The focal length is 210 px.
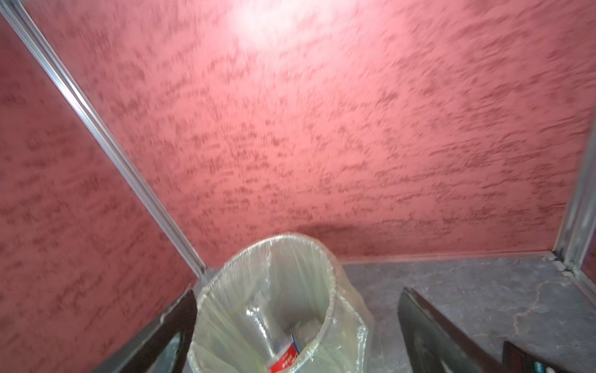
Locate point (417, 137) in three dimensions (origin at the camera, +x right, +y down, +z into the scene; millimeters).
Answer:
(278, -97, 473)

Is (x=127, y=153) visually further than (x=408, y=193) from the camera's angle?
Yes

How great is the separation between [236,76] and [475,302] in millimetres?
749

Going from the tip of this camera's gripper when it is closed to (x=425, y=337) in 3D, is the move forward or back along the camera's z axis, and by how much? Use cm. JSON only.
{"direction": "back", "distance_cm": 1.8}

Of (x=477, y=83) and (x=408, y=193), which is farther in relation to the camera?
(x=408, y=193)

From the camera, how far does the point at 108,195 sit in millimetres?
682

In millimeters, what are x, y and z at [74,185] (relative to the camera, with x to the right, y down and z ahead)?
(-642, 7, 607)

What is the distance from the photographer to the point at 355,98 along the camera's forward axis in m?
0.458

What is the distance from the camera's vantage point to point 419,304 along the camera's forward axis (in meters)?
0.081

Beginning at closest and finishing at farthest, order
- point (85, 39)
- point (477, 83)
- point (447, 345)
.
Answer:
point (447, 345), point (477, 83), point (85, 39)

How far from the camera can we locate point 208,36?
0.460 m

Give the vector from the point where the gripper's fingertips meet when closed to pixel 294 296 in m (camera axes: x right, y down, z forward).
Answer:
(-0.001, 0.209, 0.421)

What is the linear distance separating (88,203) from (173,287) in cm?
41.3

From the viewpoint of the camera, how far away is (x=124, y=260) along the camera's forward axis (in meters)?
0.693

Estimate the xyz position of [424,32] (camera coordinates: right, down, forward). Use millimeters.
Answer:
(238, -257, 382)

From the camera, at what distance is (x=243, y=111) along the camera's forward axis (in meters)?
0.528

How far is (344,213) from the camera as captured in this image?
0.622 metres

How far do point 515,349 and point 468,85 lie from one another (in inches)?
18.38

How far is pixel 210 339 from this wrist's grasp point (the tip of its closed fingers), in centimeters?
37.3

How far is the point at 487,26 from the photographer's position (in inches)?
14.25

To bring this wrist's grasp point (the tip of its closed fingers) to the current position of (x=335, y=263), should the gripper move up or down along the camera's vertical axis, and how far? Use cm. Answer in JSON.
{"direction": "down", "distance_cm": 8.0}

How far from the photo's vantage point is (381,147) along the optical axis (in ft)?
1.642

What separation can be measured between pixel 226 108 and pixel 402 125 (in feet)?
1.389

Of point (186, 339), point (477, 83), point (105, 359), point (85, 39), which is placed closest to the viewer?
point (186, 339)

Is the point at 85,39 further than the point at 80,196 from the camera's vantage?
No

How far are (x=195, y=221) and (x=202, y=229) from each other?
4.3cm

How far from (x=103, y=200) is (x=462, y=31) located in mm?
1004
